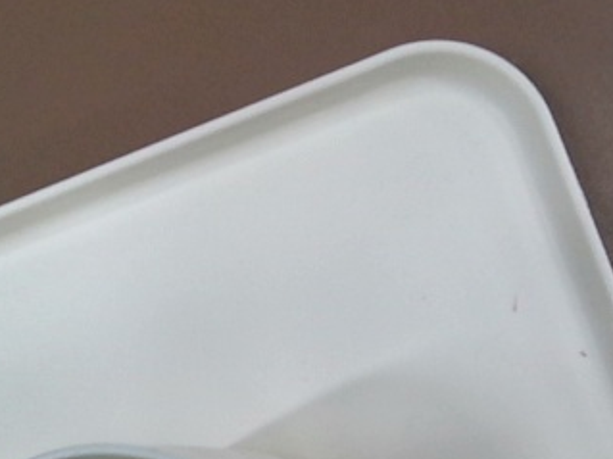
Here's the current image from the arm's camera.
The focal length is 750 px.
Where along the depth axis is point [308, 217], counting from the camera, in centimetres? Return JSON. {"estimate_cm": 21.4}
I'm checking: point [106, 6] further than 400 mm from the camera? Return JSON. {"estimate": false}
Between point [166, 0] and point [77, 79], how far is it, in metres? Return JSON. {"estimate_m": 0.036}
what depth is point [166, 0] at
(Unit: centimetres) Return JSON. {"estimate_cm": 23.8}
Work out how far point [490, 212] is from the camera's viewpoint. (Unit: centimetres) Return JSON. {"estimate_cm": 20.4}
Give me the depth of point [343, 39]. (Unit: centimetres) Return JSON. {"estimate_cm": 22.5}
